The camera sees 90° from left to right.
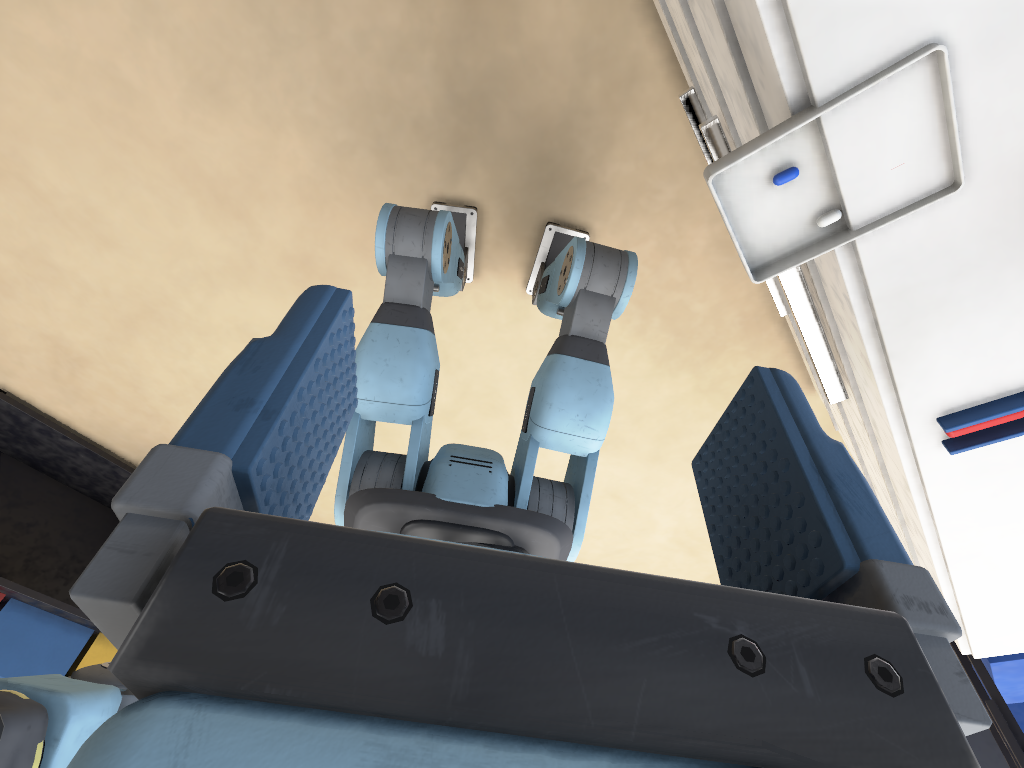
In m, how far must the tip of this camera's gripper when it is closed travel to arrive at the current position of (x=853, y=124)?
0.454

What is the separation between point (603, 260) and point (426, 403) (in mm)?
396

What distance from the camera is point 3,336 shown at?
1806 mm

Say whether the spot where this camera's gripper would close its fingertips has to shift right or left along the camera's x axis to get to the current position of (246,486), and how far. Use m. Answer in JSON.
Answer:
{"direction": "left", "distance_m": 0.049}

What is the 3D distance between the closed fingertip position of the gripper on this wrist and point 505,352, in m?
1.571

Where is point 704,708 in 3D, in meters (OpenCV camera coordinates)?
(0.021, 0.036, 0.057)

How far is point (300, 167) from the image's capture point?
1335mm

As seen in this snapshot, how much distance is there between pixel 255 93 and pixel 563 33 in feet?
2.422

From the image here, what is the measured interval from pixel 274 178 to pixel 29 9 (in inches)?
22.62

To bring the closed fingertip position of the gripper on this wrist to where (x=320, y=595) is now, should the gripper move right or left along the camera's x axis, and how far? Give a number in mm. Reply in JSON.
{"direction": "left", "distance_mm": 30}

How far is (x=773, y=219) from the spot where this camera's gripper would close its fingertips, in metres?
0.463

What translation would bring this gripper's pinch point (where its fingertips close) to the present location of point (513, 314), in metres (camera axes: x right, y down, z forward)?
(-0.003, -0.218, 1.464)

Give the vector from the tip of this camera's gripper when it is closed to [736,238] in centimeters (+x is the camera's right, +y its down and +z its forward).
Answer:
(21.4, -14.4, 37.4)

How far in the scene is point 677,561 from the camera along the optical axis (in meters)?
2.492

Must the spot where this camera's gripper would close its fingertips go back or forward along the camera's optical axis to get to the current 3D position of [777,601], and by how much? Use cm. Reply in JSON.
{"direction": "back", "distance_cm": 6.3}

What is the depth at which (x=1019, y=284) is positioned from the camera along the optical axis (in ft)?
1.658

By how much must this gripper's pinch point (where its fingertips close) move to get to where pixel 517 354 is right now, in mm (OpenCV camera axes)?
(11, -99, 1570)

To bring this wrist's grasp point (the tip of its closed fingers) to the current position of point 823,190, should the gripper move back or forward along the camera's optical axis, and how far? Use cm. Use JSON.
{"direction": "forward", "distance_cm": 33.9}

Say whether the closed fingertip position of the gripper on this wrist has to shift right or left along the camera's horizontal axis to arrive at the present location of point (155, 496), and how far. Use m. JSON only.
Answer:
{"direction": "left", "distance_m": 0.056}

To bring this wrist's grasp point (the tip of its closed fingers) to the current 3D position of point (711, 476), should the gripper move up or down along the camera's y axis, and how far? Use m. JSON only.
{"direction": "down", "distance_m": 0.023}
